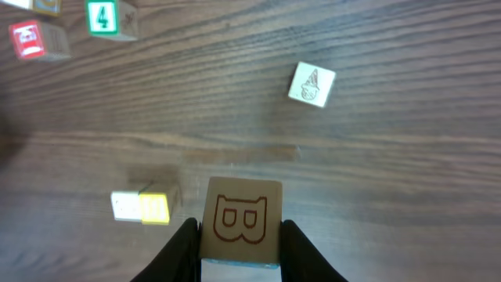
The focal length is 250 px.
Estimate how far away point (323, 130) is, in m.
0.237
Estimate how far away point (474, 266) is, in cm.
24.3
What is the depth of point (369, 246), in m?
0.256
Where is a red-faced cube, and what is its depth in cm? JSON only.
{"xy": [39, 38], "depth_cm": 23.1}
